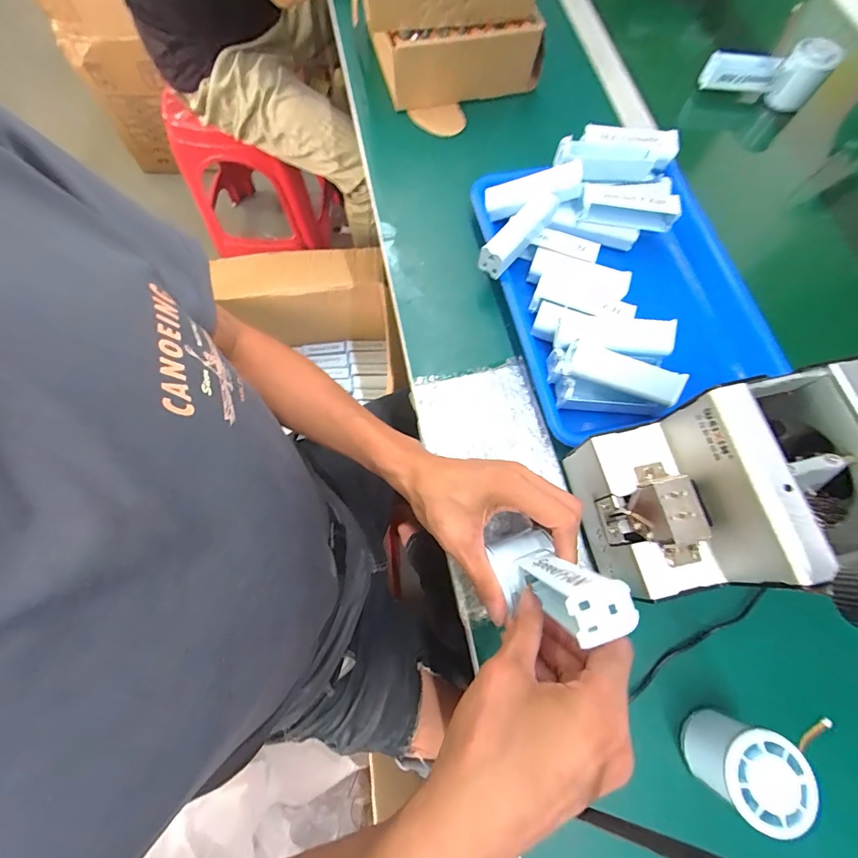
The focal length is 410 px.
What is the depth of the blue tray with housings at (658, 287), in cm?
42.5
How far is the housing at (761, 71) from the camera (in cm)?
53.5
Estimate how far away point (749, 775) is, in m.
0.26
